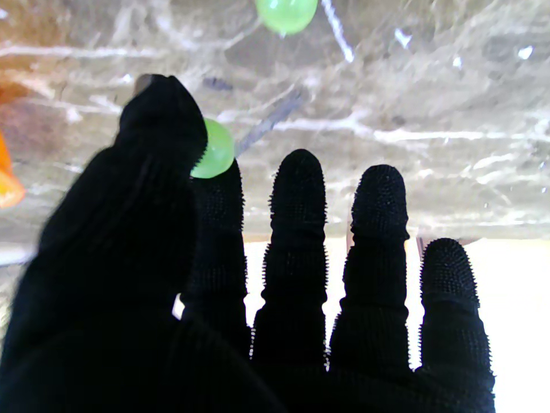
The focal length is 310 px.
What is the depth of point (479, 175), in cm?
22.1
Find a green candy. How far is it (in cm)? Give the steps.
Position in the image: (278, 16)
Edges: (260, 17), (313, 17)
Size in the image = 313 - 260 = 53 px
Physical size ~ 1.7 cm
Distance = focal length * physical size / size in the image = 310 * 1.7 / 53 = 9.9 cm
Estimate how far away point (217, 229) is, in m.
0.109
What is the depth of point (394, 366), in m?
0.095
